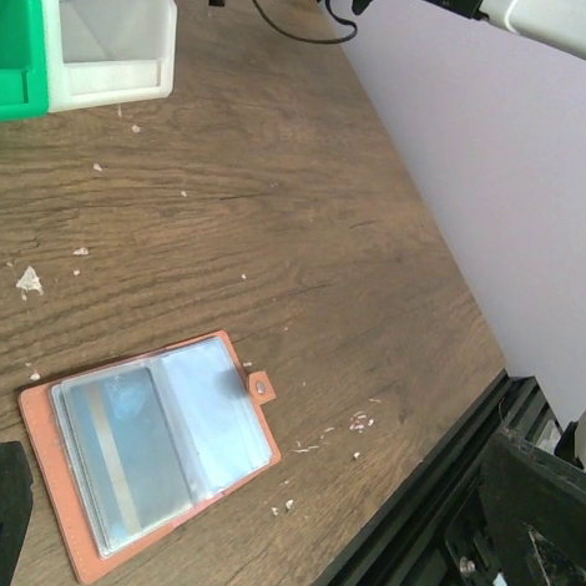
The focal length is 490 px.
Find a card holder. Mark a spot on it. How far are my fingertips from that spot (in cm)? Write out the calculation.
Where the fingertips would meet: at (256, 469), depth ≈ 9.5 cm
Card holder: at (146, 437), depth ≈ 29.0 cm
Forward = object depth - fingertip depth = 29.0 - 9.5 = 19.5 cm
Right of the fingertips ≈ -6.4 cm
Down from the fingertips ≈ 5.2 cm
Total distance = sqrt(forward^2 + right^2 + down^2) = sqrt(19.5^2 + (-6.4)^2 + 5.2^2) = 21.2 cm
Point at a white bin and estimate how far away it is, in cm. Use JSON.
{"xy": [111, 36], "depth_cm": 40.2}
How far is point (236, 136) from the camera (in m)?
0.493
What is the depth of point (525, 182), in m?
0.691
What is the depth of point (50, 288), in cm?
30.0
